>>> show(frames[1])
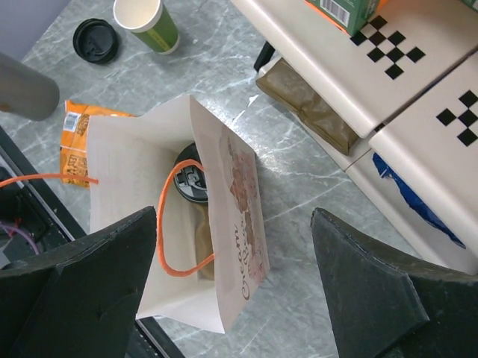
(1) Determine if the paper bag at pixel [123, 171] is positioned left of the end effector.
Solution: yes
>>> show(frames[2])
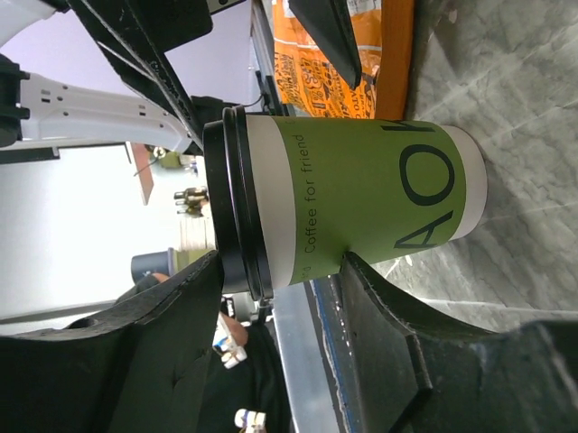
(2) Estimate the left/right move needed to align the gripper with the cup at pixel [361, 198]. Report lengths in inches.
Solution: right 1.2 inches
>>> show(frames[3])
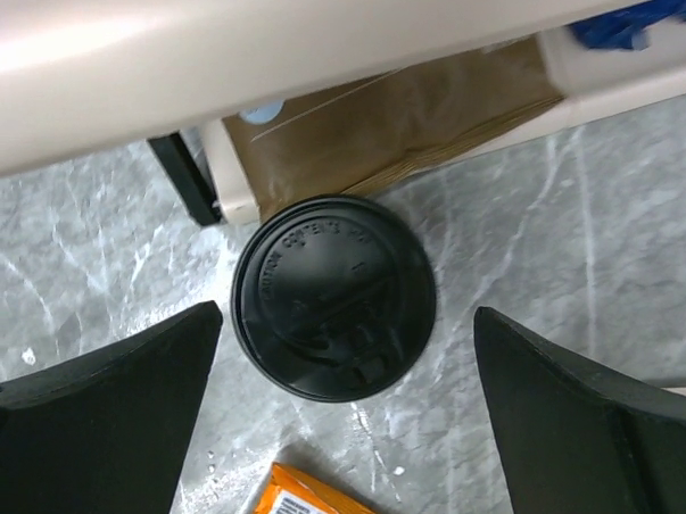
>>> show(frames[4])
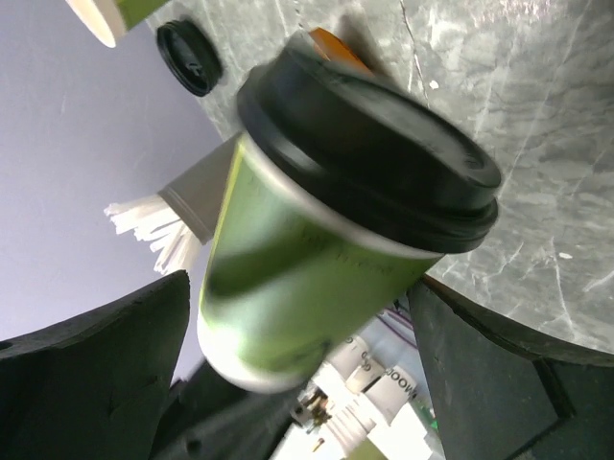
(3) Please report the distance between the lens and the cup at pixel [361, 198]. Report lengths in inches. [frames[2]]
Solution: ~5.3 inches
